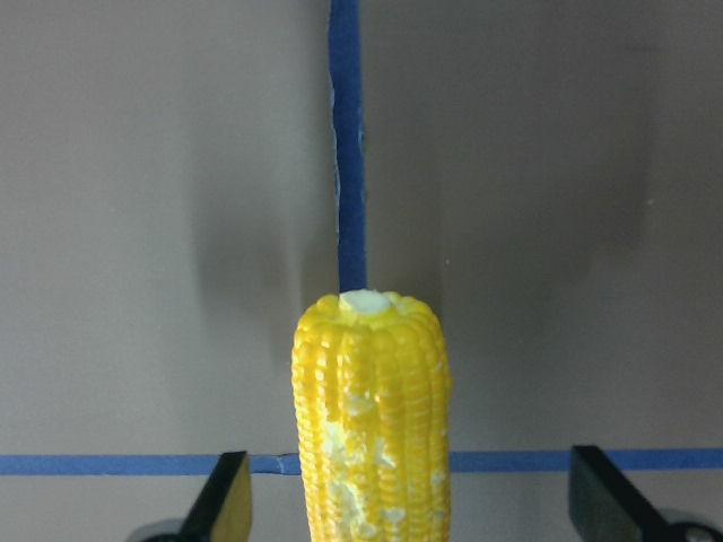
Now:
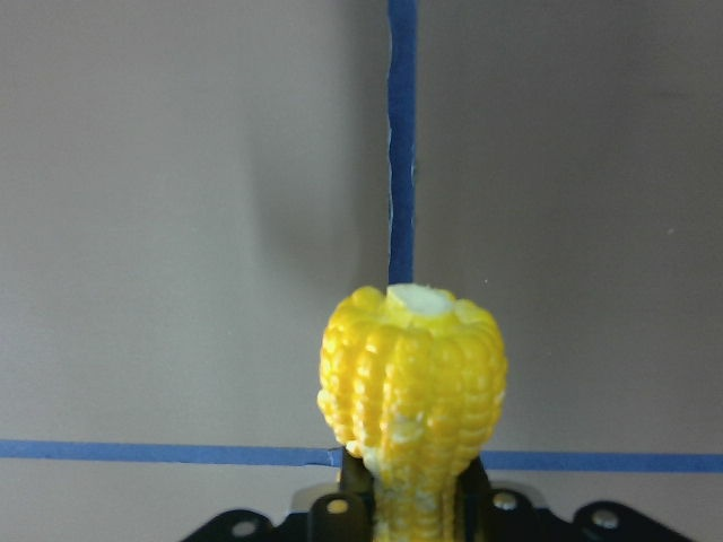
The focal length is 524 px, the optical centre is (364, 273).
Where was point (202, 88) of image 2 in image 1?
[115, 45]
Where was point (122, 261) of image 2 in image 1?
[35, 248]
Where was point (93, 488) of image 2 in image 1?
[19, 506]
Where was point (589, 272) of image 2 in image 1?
[561, 250]
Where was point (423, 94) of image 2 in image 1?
[368, 47]
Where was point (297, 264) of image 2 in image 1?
[234, 248]
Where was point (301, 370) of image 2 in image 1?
[244, 368]
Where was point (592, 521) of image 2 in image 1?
on the gripper
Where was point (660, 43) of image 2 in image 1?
out of view
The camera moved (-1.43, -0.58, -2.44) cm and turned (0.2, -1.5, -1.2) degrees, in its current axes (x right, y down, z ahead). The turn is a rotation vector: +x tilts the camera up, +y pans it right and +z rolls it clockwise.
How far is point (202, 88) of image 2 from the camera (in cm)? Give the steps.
Match in image 1: (115, 45)
Lens distortion: small
Without the rotation = (115, 45) rotated by (-0.2, 1.5, 1.2) degrees = (137, 45)
Parallax in x = 137 - 202 = -65 px
Pixels from centre = 137 - 364 = -227 px
Depth = (focal length × move right - pixels from centre × move ahead) / parallax = (524 × (-1.43) - (-227) × (-2.44)) / (-65) = (-749.32 - 553.88) / (-65) = -1303.2 / (-65) = 20.0 cm
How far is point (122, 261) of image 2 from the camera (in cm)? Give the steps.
Match in image 1: (35, 248)
Lens distortion: small
Without the rotation = (35, 248) rotated by (-0.2, 1.5, 1.2) degrees = (54, 244)
Parallax in x = 54 - 122 = -68 px
Pixels from centre = 54 - 364 = -310 px
Depth = (focal length × move right - pixels from centre × move ahead) / parallax = (524 × (-1.43) - (-310) × (-2.44)) / (-68) = (-749.32 - 756.4) / (-68) = -1505.72 / (-68) = 22.1 cm
